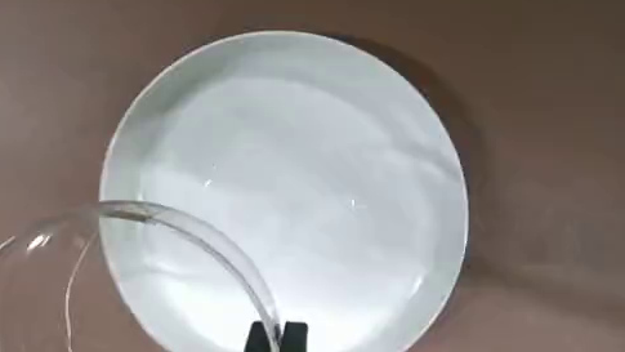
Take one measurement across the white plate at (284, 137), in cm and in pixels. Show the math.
Physical size ≈ 17.9 cm
Edge pixels: (167, 69), (447, 296)
Size in pixels = sqrt((447 - 167)^2 + (296 - 69)^2) = 360 px
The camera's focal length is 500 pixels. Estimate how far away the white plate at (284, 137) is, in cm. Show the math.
Distance = focal length * physical size / size in pixels = 500 * 17.9 / 360 = 24.9 cm
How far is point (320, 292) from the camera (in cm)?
27.0
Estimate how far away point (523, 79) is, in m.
0.24
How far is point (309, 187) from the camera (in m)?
0.26
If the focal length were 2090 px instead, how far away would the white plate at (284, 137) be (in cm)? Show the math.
Distance = focal length * physical size / size in pixels = 2090 * 17.9 / 360 = 103.9 cm
